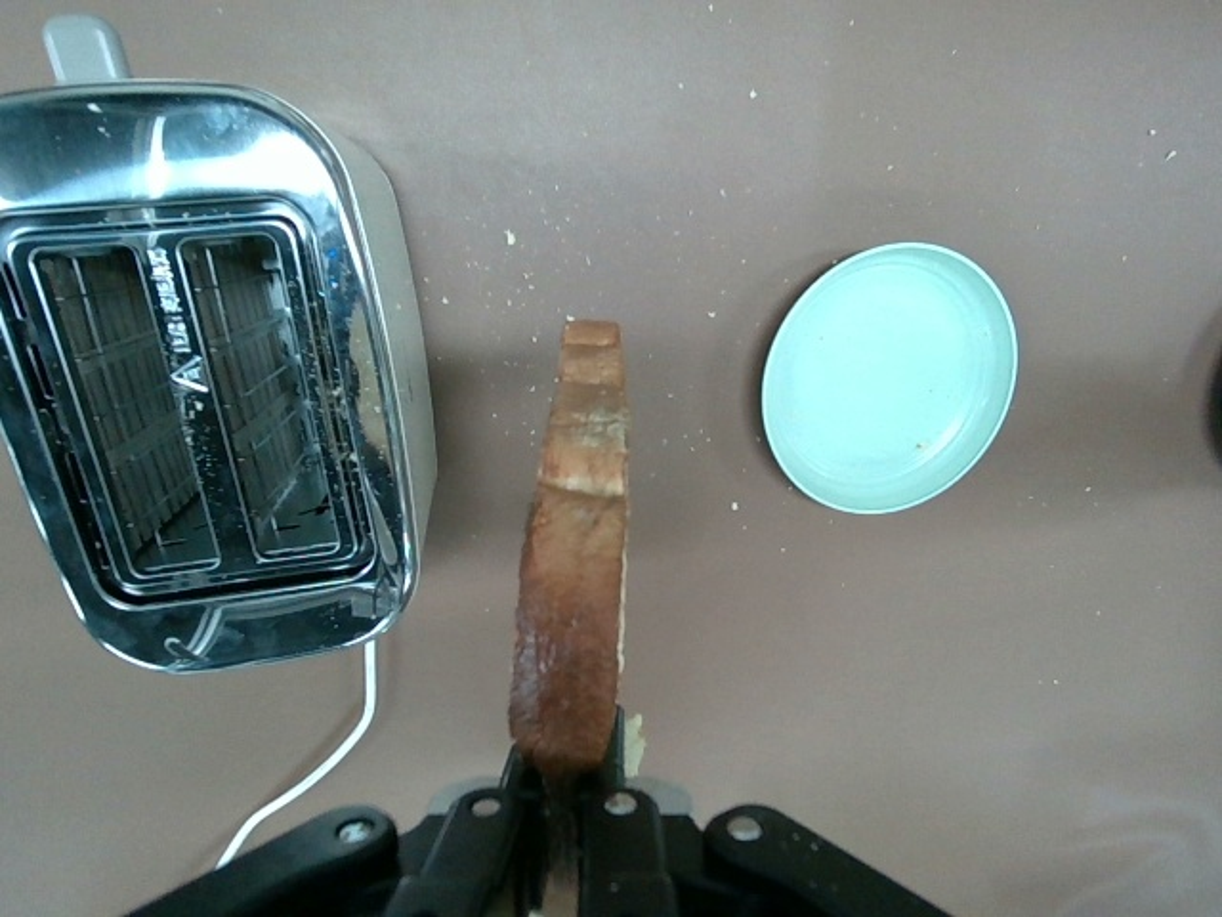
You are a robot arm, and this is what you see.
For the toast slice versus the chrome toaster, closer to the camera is the toast slice.
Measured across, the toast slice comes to 0.7 in.
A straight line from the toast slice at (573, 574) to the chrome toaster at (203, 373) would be 9.4 in long.
